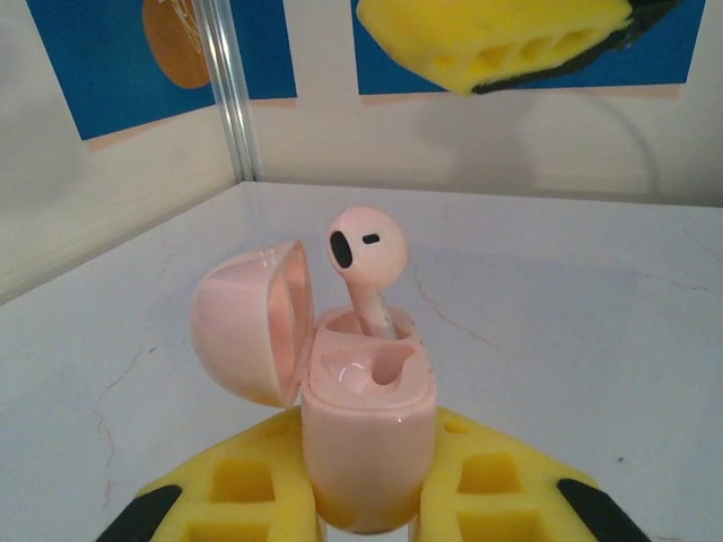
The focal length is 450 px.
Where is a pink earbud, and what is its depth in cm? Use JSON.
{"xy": [367, 243], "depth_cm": 7.5}
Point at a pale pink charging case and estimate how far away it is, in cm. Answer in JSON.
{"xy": [260, 343], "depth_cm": 6.2}
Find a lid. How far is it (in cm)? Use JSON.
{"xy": [252, 311], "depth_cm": 6.2}
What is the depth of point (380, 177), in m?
0.718
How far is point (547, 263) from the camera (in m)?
0.425
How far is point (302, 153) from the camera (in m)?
0.759
